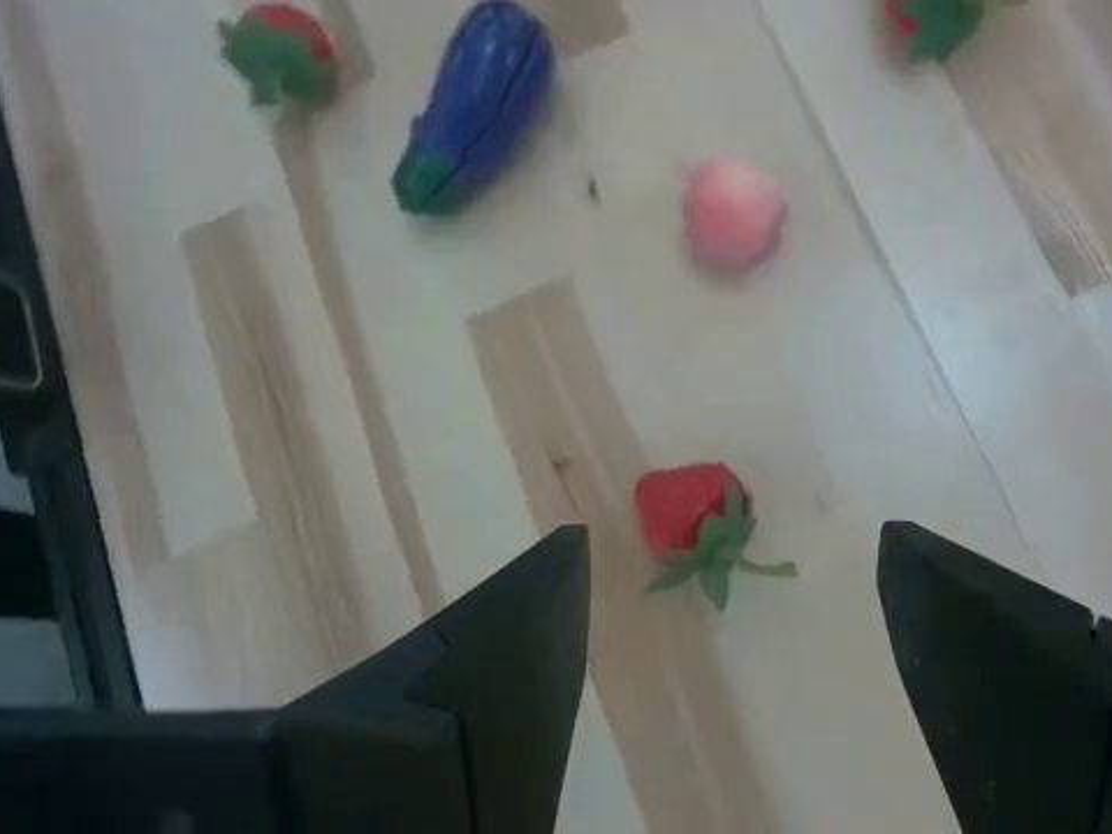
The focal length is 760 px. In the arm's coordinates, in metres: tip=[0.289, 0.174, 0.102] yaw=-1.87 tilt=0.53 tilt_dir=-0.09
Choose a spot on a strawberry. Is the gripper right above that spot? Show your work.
Strawberry: pixel (691, 496)
Spot straight below the gripper: (750, 545)
Gap right in the image ≈ -0.016 m
Gap up in the image ≈ 0.014 m
Image right, in the arm's axes = (cos(yaw), sin(yaw)) = (cos(-1.87), sin(-1.87)) = (-0.295, -0.956)
Image up, in the arm's axes = (-sin(yaw), cos(yaw)) = (0.956, -0.295)
Move = gap right * image right + gap up * image up = -0.016 * (-0.295, -0.956) + 0.014 * (0.956, -0.295) = (0.018, 0.011) m
New position = tip + move = (0.289, 0.174) + (0.018, 0.011) = (0.307, 0.185) m
Distance to move = sqrt(0.018^2 + 0.011^2) = 0.021 m
Lined up (within 0.02 m)? 0.021 >= 0.02, so no
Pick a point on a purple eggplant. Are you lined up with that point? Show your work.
Purple eggplant: pixel (489, 91)
Spot straight below the gripper: (750, 545)
Gap right in the image ≈ -0.079 m
Gap up in the image ≈ 0.141 m
Image right, in the arm's axes = (cos(yaw), sin(yaw)) = (cos(-1.87), sin(-1.87)) = (-0.295, -0.956)
Image up, in the arm's axes = (-sin(yaw), cos(yaw)) = (0.956, -0.295)
Move = gap right * image right + gap up * image up = -0.079 * (-0.295, -0.956) + 0.141 * (0.956, -0.295) = (0.158, 0.034) m
New position = tip + move = (0.289, 0.174) + (0.158, 0.034) = (0.447, 0.208) m
Distance to move = sqrt(0.158^2 + 0.034^2) = 0.162 m
Lined up (within 0.02 m)? 0.162 >= 0.02, so no
